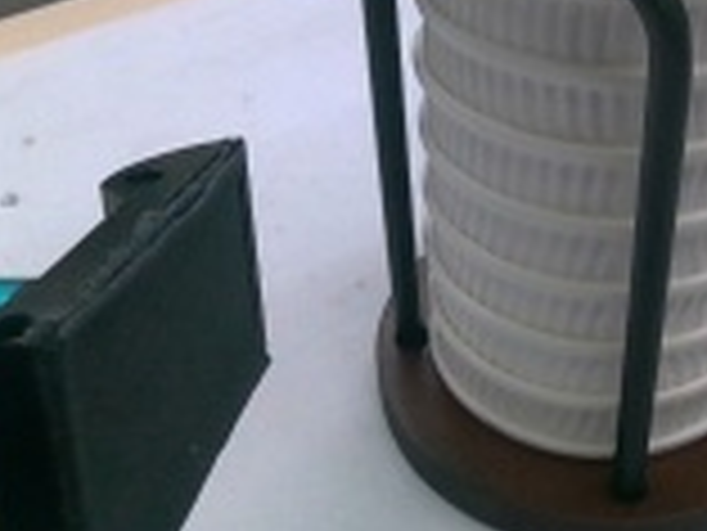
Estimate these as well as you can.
Input: Now determine: the surface at (294, 65) or the surface at (475, 294), which is farther from the camera?
Output: I'd go with the surface at (294, 65).
Input: Would you say the surface at (583, 213) is behind the surface at (326, 308), depth-wise, from the camera's view?
Output: No
Input: How much distance separates the camera from the surface at (47, 465)?
Output: It's 0.075m away.
Input: What's the range from the camera to the surface at (317, 456)?
Output: Approximately 0.229m.
Input: How far does the camera sit from the surface at (605, 299)?
Output: 0.175m, roughly.
Input: Using depth, how far is the surface at (583, 213) from the surface at (605, 299)?
Output: Somewhere around 0.019m.
